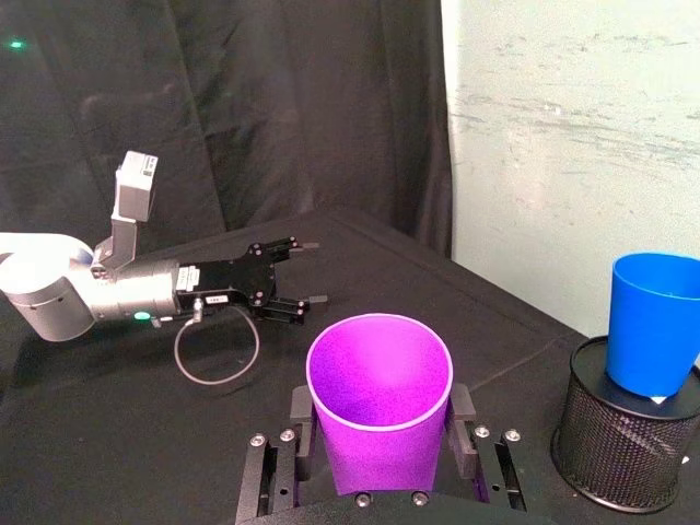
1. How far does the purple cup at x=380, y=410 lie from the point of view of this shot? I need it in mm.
About 182 mm.
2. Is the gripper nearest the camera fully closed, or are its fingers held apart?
Open, with fingers held apart
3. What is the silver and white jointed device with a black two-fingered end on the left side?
A robotic arm
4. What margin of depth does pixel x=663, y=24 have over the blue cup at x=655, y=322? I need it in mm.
About 307 mm.
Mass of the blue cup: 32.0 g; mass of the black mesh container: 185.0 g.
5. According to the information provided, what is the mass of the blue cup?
The mass of the blue cup is 32.0 g.
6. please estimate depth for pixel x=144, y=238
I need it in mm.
About 805 mm.
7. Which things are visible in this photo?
The photo shows a purple cup, a blue cup, a black mesh container, a robotic arm, a dark-covered surface, a black curtain and a pale wall.
